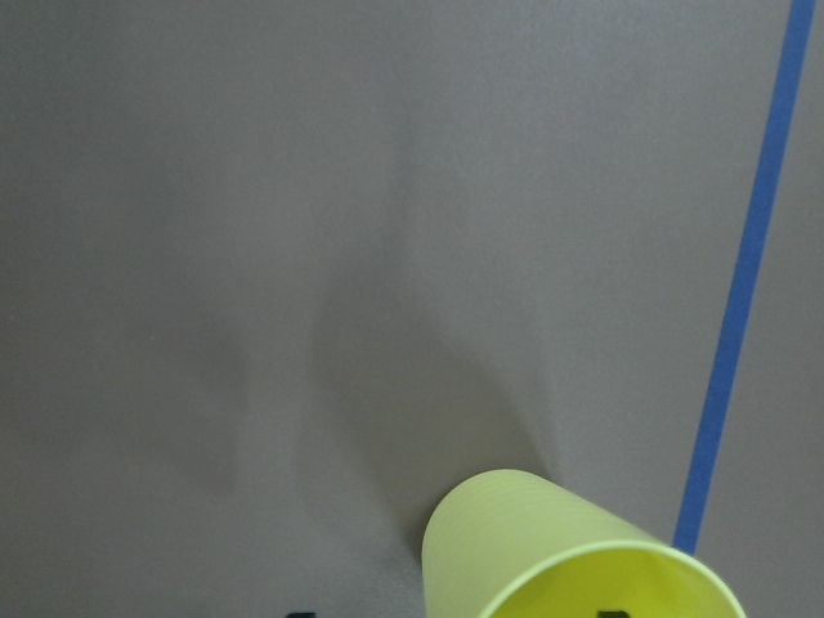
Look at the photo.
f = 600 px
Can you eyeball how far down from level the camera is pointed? around 80 deg
